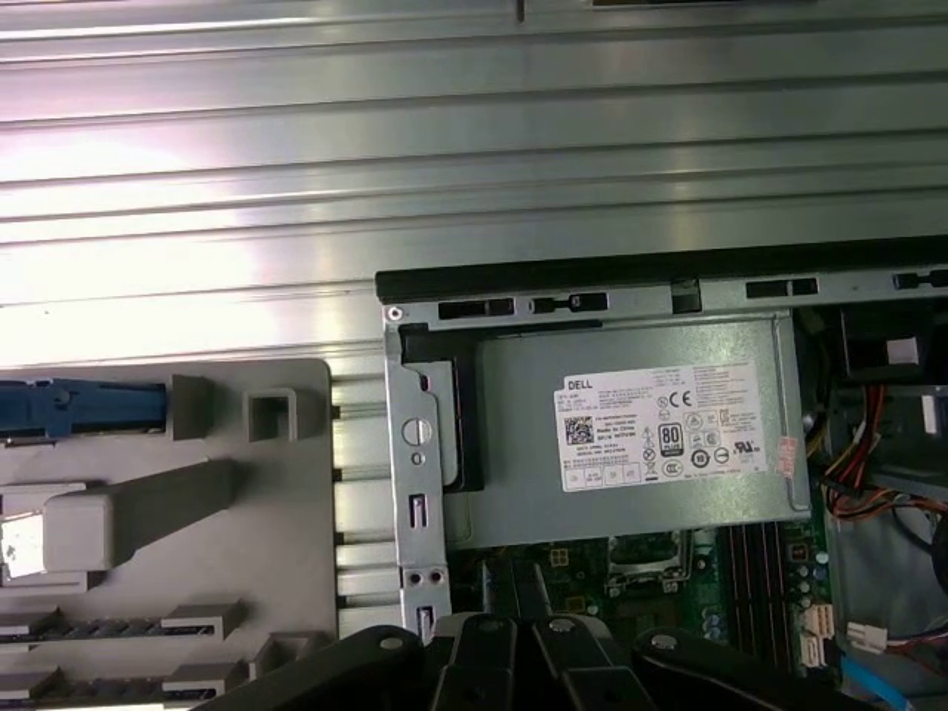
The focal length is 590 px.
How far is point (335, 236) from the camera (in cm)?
37.8
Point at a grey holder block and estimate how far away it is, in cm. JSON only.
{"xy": [94, 526], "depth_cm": 22.2}
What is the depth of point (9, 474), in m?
0.357
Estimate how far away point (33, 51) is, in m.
0.380
